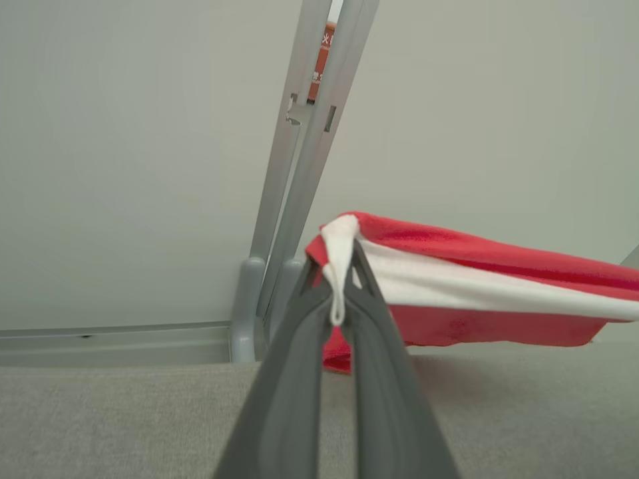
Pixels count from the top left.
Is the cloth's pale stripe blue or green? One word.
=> White
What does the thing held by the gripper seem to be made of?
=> It seems to be made of soft fabric.
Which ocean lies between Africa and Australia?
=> The Indian Ocean
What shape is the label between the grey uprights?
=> A narrow rectangular strip
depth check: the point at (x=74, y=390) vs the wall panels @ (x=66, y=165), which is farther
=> My answer is the wall panels @ (x=66, y=165).
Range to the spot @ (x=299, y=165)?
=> Somewhere near 0.442 m.
